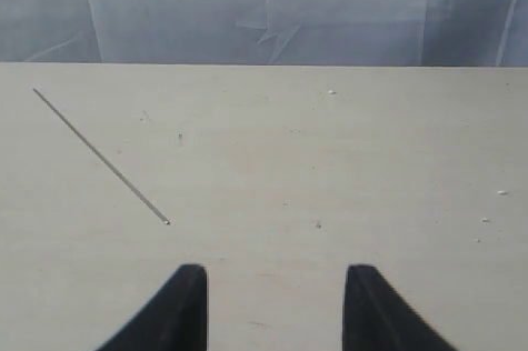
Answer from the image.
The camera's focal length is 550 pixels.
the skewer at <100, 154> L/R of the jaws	left
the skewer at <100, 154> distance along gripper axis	14.4 inches
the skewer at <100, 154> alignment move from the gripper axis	6.2 inches to the left / 3.9 inches down
